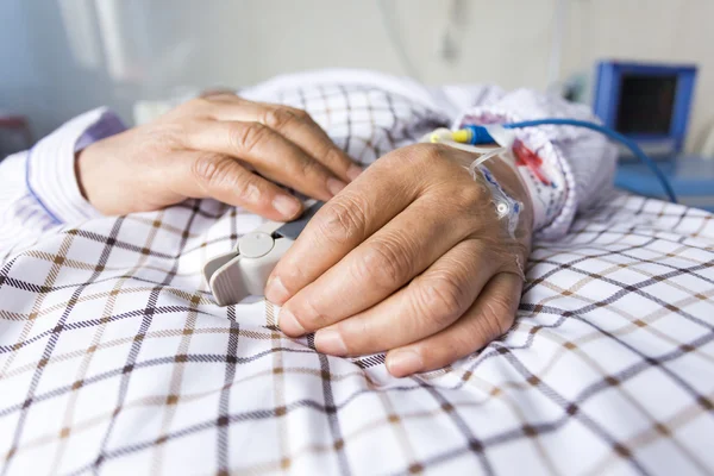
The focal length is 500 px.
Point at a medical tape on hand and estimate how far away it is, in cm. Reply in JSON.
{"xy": [499, 198], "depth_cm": 27.2}
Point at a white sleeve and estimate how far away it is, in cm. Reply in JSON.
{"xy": [557, 155], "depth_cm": 34.1}
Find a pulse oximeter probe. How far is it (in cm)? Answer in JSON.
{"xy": [254, 258], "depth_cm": 25.0}
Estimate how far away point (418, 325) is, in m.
0.220
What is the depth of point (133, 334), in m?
0.219
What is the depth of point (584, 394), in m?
0.184
